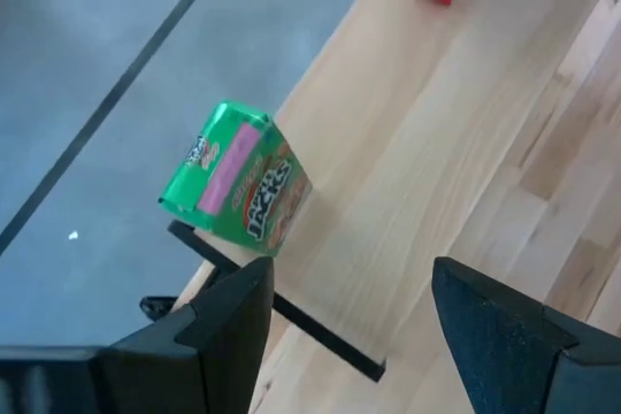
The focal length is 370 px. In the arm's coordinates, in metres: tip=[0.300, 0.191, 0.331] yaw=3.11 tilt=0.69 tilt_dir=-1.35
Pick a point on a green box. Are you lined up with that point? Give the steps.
Green box: pixel (236, 177)
Going straight down, the gripper lands at: (389, 311)
Error right in the image ≈ -0.076 m
Error up in the image ≈ 0.067 m
Image right, in the arm's axes = (cos(yaw), sin(yaw)) = (cos(3.11), sin(3.11)) = (-1.000, 0.032)
Image up, in the arm's axes = (-sin(yaw), cos(yaw)) = (-0.032, -1.000)
Move = error right × image right + error up × image up = -0.076 × (-1.000, 0.032) + 0.067 × (-0.032, -1.000) = (0.074, -0.069) m
Target = tip + move = (0.300, 0.191) + (0.074, -0.069) = (0.374, 0.122) m
Distance to move = √(0.074² + (-0.069)²) = 0.101 m
Lined up (within 0.02 m)? 0.101 ≥ 0.02, so no
